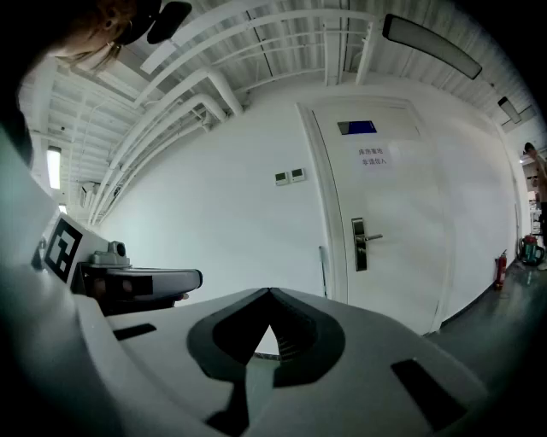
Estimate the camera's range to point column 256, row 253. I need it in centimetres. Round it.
90 centimetres.
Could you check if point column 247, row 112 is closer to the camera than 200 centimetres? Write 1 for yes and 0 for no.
1
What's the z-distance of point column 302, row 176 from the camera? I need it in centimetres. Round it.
83 centimetres.
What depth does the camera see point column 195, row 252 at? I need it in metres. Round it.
1.05 metres.
